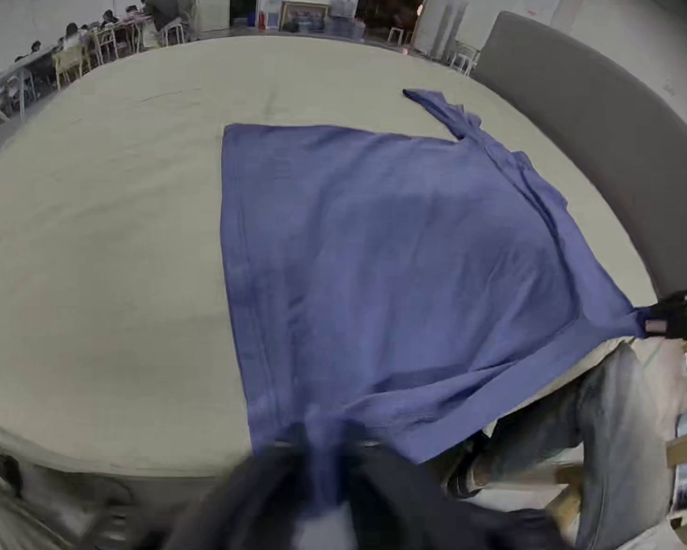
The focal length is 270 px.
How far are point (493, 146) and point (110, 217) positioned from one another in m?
0.651

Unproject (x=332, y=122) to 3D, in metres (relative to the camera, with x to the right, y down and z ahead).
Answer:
(-0.012, -0.232, 0.366)

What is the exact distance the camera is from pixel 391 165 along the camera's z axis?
1.059 feet

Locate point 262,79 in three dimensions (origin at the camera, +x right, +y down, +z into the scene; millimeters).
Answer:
(-157, -417, 453)

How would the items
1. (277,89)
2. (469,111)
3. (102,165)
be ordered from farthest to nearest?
(469,111), (277,89), (102,165)

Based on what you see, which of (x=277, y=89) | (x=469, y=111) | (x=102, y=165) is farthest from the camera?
(x=469, y=111)

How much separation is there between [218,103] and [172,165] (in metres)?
0.195

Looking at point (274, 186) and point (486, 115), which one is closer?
point (274, 186)

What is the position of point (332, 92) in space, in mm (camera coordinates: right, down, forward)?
(-15, -361, 451)

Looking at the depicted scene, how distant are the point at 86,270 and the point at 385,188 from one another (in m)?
0.325

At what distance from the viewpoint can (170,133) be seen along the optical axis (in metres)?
0.293

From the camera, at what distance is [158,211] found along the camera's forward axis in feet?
0.729

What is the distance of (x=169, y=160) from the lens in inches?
10.15

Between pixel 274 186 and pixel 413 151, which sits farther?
pixel 413 151

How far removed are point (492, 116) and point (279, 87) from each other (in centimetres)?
64.3

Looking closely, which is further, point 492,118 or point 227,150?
point 492,118

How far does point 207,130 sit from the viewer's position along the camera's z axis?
1.002 feet

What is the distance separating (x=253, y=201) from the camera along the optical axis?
0.825 ft

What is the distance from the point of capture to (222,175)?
10.10 inches

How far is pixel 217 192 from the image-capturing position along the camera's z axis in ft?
0.811

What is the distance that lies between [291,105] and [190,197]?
25.7 centimetres

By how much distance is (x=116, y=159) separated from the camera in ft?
0.818

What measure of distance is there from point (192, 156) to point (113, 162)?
12.3cm
